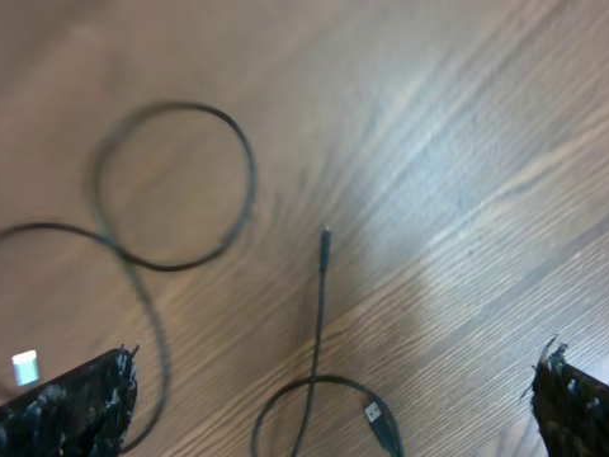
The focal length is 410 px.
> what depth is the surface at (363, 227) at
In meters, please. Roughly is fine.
about 0.36m
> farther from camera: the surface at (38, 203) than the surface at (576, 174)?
yep
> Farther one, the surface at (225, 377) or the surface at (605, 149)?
the surface at (225, 377)
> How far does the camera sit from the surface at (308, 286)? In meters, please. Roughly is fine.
about 0.37m
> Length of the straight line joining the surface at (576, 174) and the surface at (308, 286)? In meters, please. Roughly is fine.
about 0.25m
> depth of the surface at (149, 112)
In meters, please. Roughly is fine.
about 0.40m
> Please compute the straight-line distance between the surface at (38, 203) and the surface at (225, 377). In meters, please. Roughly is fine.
about 0.25m
